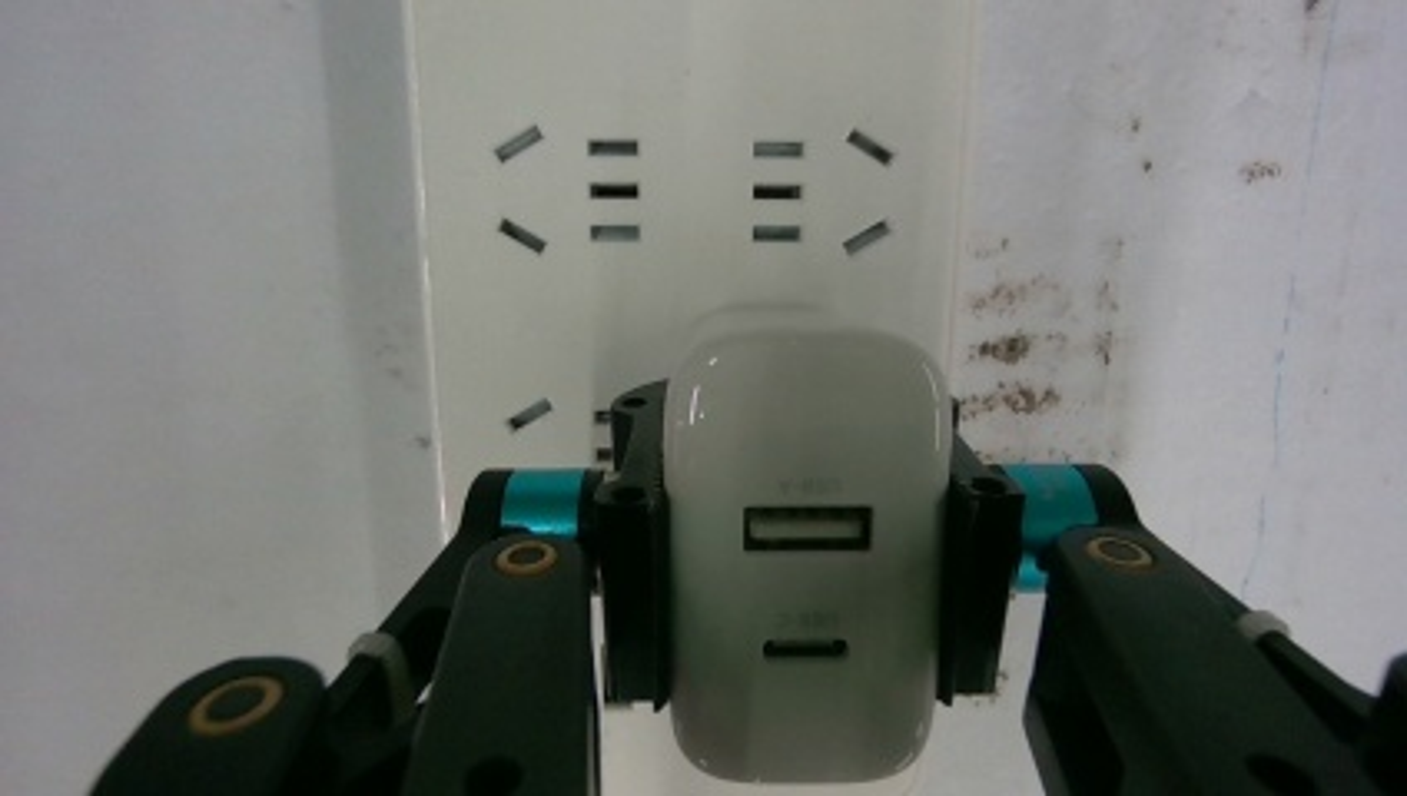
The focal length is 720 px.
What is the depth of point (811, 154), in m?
0.111
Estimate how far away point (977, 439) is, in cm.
15.0
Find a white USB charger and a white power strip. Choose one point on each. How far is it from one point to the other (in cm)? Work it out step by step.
White USB charger: pixel (804, 548), depth ≈ 8.1 cm
White power strip: pixel (691, 213), depth ≈ 11.2 cm
Difference across the image ≈ 4.7 cm
Depth difference = 11.2 − 8.1 = 3.1 cm
Straight-line distance = √(difference across the image² + depth difference²) = √(4.7² + 3.1²) = 5.6 cm
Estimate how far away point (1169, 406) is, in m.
0.150
